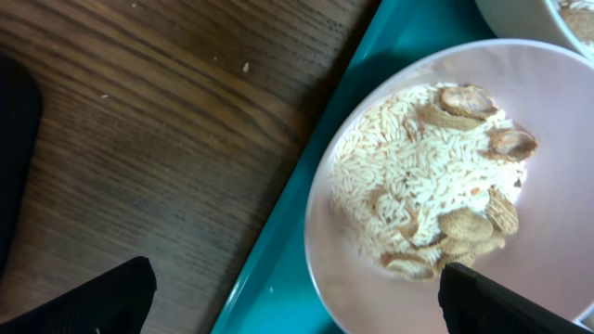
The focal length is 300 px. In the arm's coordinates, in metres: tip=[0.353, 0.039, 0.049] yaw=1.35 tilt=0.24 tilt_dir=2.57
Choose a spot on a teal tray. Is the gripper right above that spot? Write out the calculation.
Teal tray: at (273, 305)
Where the gripper would land: (287, 215)
Gap right in the image ≈ -0.007 m
Gap up in the image ≈ -0.053 m
Image right, in the arm's axes = (cos(yaw), sin(yaw)) = (cos(1.35), sin(1.35)) = (0.219, 0.976)
Image up, in the arm's axes = (-sin(yaw), cos(yaw)) = (-0.976, 0.219)
Move = gap right * image right + gap up * image up = -0.007 * (0.219, 0.976) + (-0.053) * (-0.976, 0.219) = (0.050, -0.018) m
Goal = tip + move = (0.353, 0.039) + (0.050, -0.018) = (0.403, 0.021) m
Length of the move = sqrt(0.050^2 + (-0.018)^2) = 0.053 m
Lined up (within 0.02 m)? 0.053 >= 0.02, so no
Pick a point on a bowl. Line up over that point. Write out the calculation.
Bowl: at (535, 75)
Where the gripper would land: (287, 215)
Gap right in the image ≈ 0.082 m
Gap up in the image ≈ 0.064 m
Image right, in the arm's axes = (cos(yaw), sin(yaw)) = (cos(1.35), sin(1.35)) = (0.219, 0.976)
Image up, in the arm's axes = (-sin(yaw), cos(yaw)) = (-0.976, 0.219)
Move = gap right * image right + gap up * image up = 0.082 * (0.219, 0.976) + 0.064 * (-0.976, 0.219) = (-0.045, 0.094) m
Goal = tip + move = (0.353, 0.039) + (-0.045, 0.094) = (0.308, 0.133) m
Length of the move = sqrt((-0.045)^2 + 0.094^2) = 0.104 m
Lined up already (within 0.02 m)? 0.104 >= 0.02, so no
